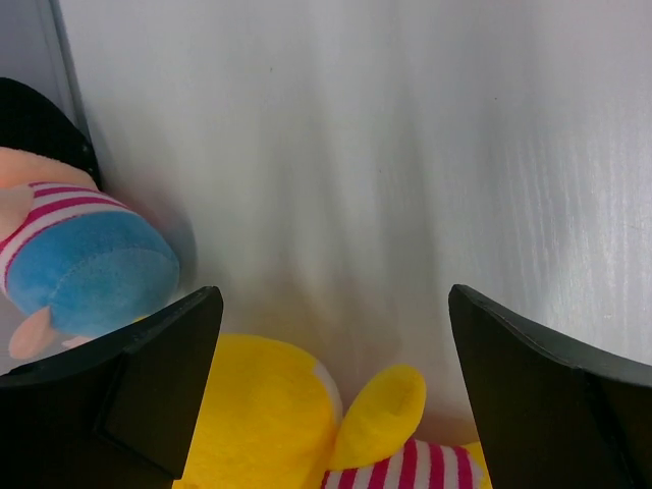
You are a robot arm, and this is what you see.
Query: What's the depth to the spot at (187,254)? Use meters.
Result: Approx. 0.245 meters.
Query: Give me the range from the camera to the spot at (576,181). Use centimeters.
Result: Approx. 16.3 centimeters.
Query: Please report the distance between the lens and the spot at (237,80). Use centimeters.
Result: Approx. 21.2 centimeters.
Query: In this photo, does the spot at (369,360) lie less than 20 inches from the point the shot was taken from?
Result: Yep.
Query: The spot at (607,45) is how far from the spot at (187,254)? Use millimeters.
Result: Approx. 232 millimeters.
